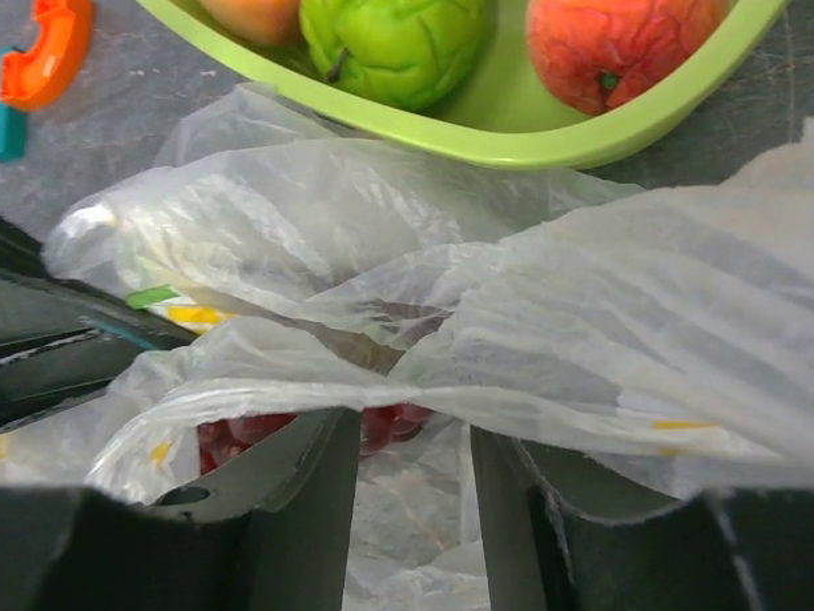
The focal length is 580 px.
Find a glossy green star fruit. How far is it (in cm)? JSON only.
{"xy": [393, 47], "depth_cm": 19.7}
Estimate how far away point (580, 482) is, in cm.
8.0
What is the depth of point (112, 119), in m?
0.351
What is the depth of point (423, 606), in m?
0.217
